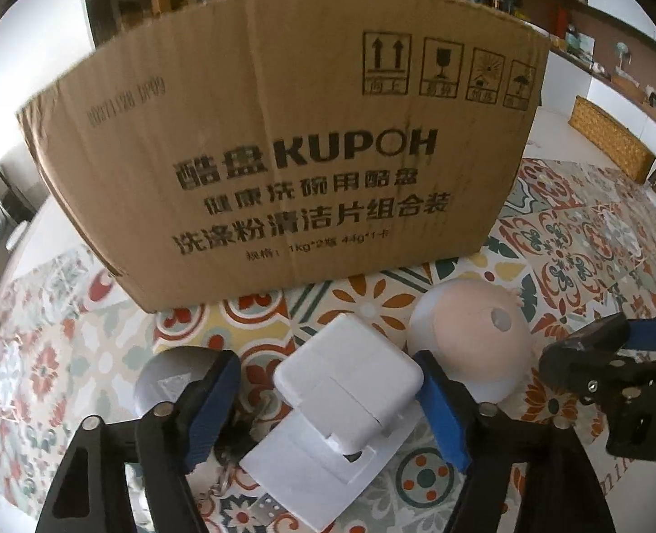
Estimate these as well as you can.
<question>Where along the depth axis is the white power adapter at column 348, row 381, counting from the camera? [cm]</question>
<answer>9.1 centimeters</answer>
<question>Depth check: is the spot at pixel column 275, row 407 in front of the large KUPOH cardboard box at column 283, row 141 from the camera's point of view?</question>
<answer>no</answer>
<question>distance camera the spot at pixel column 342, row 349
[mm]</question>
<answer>99 millimeters</answer>
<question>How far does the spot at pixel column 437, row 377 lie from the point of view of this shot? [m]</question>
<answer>0.091 meters</answer>
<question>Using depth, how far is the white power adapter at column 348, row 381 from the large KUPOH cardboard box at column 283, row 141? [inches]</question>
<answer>3.4 inches</answer>
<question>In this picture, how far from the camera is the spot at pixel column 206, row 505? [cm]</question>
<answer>9.0 centimeters</answer>
